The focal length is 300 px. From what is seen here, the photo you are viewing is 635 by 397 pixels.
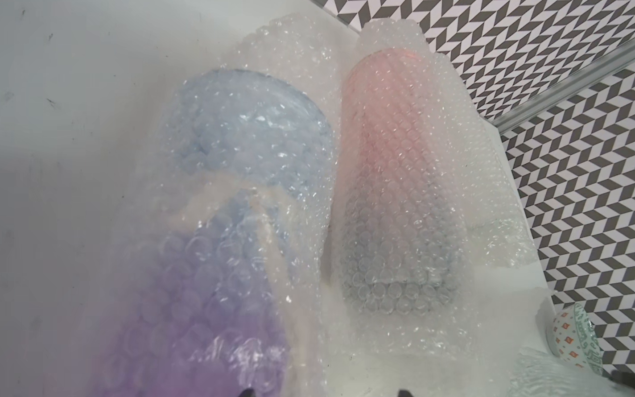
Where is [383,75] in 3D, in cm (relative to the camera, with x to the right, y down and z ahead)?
(6.0, -10.6, 29.1)

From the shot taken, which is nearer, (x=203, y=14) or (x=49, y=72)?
(x=49, y=72)

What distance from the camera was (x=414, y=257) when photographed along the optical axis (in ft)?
0.725

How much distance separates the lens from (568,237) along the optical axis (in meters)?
0.711

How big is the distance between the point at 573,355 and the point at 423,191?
51.9cm

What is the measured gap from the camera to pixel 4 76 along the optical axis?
0.163 metres

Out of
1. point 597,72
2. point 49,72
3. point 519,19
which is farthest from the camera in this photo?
point 597,72

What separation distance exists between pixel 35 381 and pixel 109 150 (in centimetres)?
12.3

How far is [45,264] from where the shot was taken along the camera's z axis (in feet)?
0.474

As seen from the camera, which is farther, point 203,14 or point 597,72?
point 597,72

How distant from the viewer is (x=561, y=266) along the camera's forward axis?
2.330ft

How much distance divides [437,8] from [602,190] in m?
0.522

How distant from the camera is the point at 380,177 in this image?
0.248 metres

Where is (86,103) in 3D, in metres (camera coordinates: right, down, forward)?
(-0.150, -0.057, 0.187)

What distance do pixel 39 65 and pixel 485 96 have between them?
802 mm

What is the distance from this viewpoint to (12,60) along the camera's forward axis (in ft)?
0.554

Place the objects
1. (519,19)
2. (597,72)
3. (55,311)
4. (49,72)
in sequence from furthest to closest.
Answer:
1. (597,72)
2. (519,19)
3. (49,72)
4. (55,311)

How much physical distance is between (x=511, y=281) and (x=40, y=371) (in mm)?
625

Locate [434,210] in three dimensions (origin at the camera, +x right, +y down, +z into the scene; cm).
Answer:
(8.8, 1.0, 23.5)

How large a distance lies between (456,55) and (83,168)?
0.632m

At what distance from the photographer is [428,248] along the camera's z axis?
22.3cm

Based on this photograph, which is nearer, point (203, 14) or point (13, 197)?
point (13, 197)

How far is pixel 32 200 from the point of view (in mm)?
150
